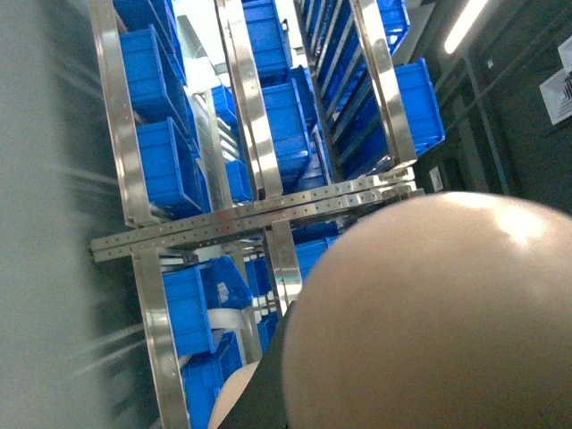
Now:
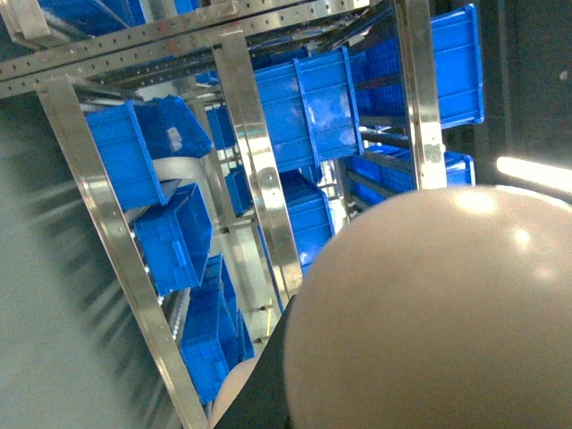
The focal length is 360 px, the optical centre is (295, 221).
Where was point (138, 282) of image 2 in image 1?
[179, 427]
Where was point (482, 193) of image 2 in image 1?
on the gripper
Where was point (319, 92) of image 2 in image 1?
hidden
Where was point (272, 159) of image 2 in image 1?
hidden
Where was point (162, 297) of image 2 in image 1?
out of view
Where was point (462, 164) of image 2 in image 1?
hidden
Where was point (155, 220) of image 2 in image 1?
[201, 366]
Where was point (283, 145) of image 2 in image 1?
hidden
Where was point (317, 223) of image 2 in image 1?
hidden
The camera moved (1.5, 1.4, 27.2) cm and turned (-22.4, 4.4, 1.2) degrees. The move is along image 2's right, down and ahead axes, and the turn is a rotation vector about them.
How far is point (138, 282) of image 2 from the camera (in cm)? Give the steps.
Same point in image 1: (179, 427)
Lens distortion: small
With the camera's turn undone = (179, 427) rotated by (22.4, -4.4, -1.2) degrees = (167, 273)
Shift in x = 167 - 138 = 29 px
Pixels from centre = 167 - 295 = -128 px
Depth = (focal length * move right - pixels from centre * move ahead) / shift = (360 * 1.5 - (-128) * 27.2) / 29 = (540 - (-3481.6)) / 29 = 4021.6 / 29 = 138.7 cm
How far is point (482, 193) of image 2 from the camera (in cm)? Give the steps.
Same point in image 1: it moves with the camera, so can't triangulate
Estimated depth ≈ 7.1 cm
